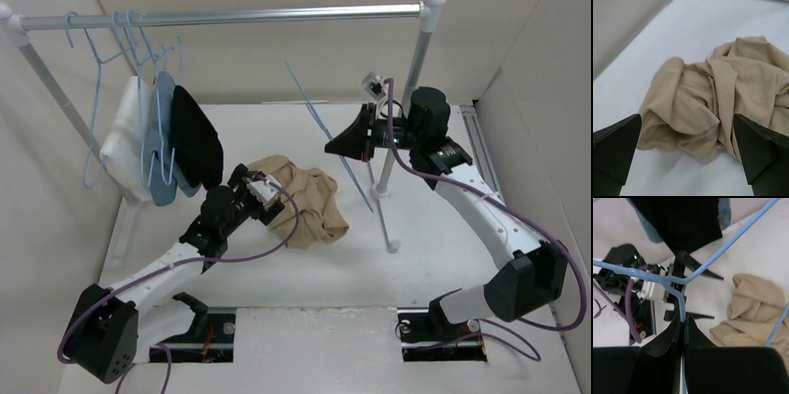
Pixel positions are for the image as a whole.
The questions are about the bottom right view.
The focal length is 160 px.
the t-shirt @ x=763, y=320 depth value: 38.0 centimeters
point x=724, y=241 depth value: 68.9 centimeters
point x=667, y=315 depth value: 30.3 centimeters
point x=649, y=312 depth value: 64.6 centimeters
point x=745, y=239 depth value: 64.7 centimeters
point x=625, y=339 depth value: 63.7 centimeters
